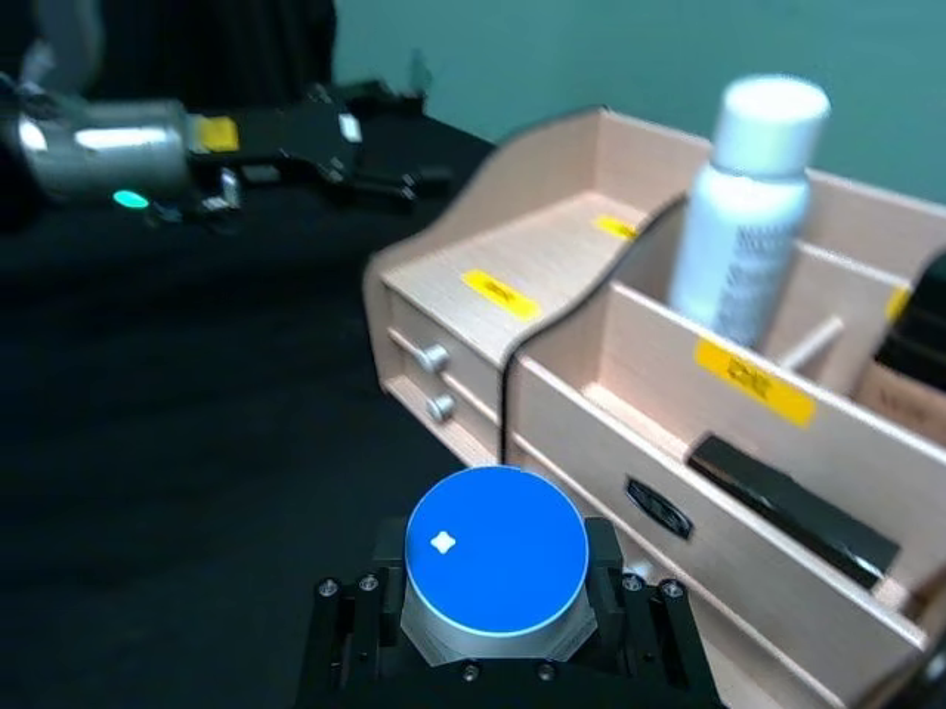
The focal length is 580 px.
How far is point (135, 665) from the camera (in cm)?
24.2
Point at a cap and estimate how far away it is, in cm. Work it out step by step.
Location: (773, 114)
Endpoints: (720, 115), (820, 136)
Apparent size = sqrt((820 - 720)**2 + (136 - 115)**2) = 102 px
Physical size ~ 3.4 cm
Distance = focal length * physical size / apparent size = 580 * 3.4 / 102 = 19.3 cm
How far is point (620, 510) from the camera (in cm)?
23.7
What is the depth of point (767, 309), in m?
0.243
